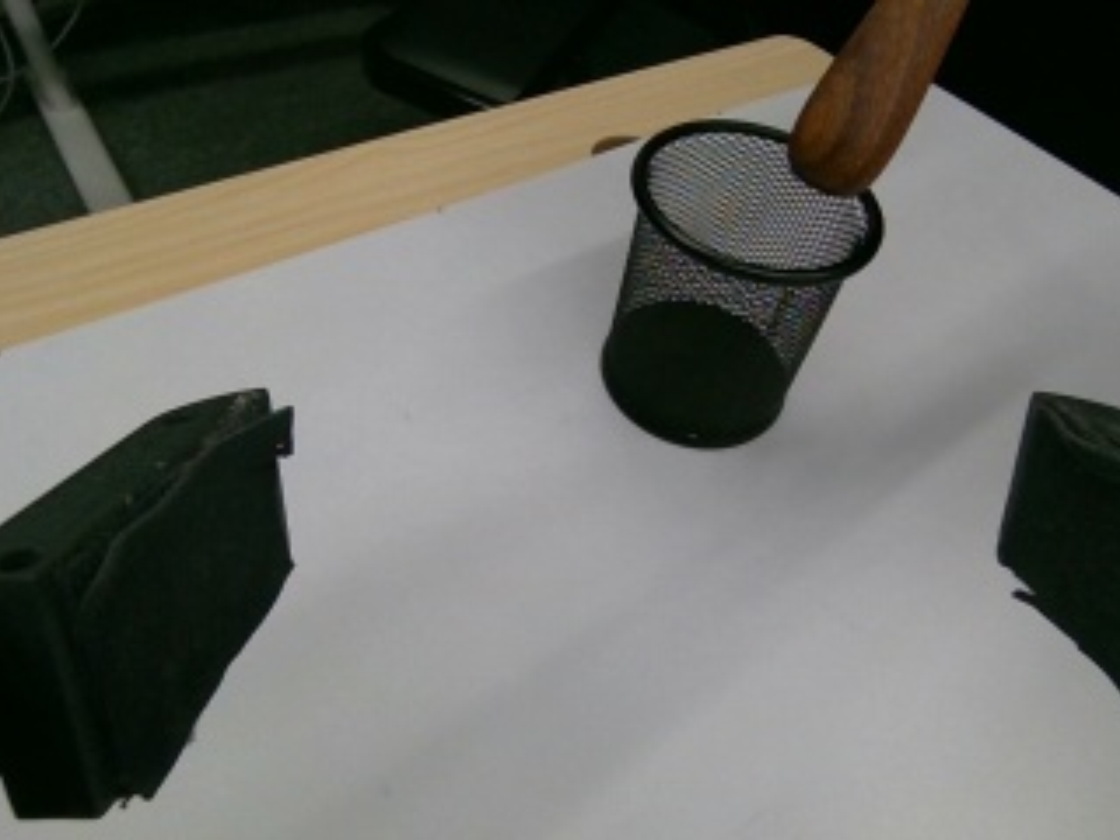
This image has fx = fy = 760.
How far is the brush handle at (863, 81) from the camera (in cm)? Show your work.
Physical size ≈ 2.8 cm
Edge pixels: (830, 64), (917, 108)
Apparent size = √((917 − 830)² + (108 − 64)²) = 97 px
Distance = focal length × physical size / apparent size = 760 × 2.8 / 97 = 21.9 cm
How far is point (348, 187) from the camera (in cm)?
42.4
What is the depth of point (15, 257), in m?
0.361
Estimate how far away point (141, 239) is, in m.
0.379
